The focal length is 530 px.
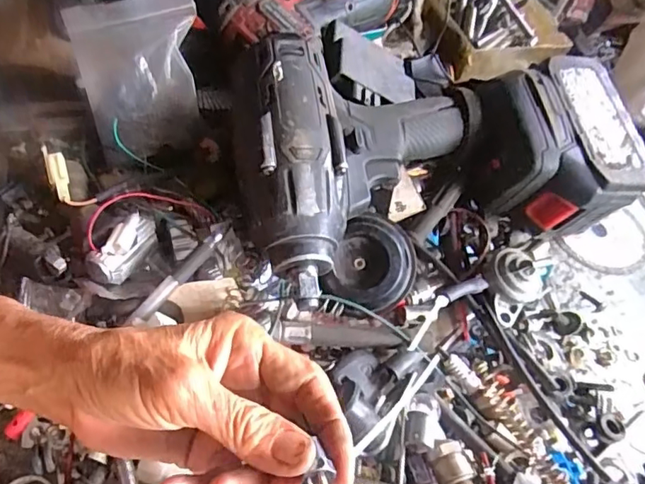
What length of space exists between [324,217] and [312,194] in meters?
0.015

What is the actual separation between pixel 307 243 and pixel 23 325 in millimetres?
157

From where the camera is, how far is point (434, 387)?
32.0cm

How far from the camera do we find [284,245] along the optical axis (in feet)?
0.999

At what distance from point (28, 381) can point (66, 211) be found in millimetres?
166

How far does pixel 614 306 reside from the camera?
1.352 ft

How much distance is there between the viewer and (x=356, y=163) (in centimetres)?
34.8

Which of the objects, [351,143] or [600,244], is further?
[600,244]

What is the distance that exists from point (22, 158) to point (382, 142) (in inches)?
10.81

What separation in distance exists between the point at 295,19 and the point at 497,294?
0.253 m

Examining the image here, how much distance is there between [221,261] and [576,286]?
25.8cm

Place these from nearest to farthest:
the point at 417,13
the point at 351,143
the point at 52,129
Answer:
the point at 351,143
the point at 52,129
the point at 417,13

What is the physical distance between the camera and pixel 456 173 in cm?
41.4

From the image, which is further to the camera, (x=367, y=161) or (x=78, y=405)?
(x=367, y=161)

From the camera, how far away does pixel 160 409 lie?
0.198 metres

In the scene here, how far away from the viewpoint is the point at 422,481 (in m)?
0.290

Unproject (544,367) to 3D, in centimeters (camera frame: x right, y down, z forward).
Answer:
(13.3, 7.8, 35.3)

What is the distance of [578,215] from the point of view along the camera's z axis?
390 mm

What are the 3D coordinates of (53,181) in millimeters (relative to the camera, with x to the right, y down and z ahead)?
(-180, -41, 327)

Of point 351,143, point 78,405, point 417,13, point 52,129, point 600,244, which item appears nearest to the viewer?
point 78,405

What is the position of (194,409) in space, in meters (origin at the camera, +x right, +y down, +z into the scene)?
(-0.050, 0.066, 0.198)

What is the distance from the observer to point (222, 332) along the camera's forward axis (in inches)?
9.11

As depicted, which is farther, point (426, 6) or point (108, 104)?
point (426, 6)
